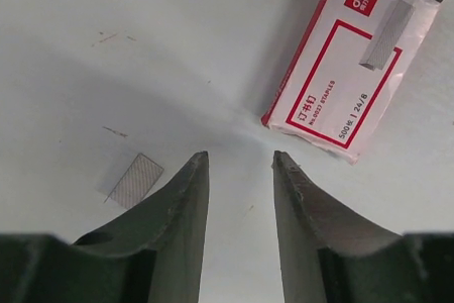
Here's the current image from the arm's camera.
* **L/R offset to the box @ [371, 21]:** 0.04m to the right
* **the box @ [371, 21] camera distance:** 0.14m
